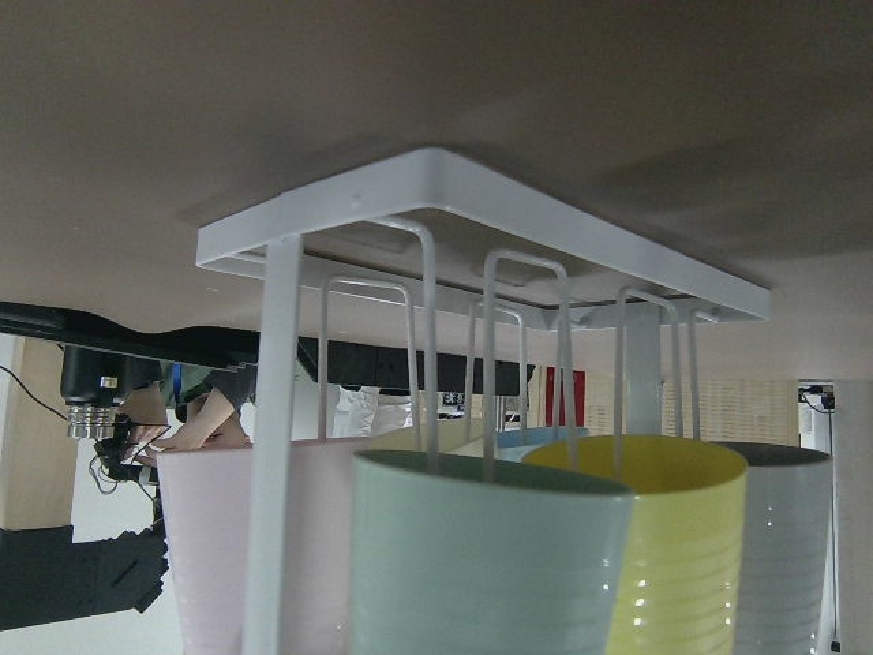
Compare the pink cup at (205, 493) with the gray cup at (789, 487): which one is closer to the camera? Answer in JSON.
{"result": "pink cup"}
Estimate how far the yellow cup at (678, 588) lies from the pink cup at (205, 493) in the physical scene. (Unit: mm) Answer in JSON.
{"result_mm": 149}
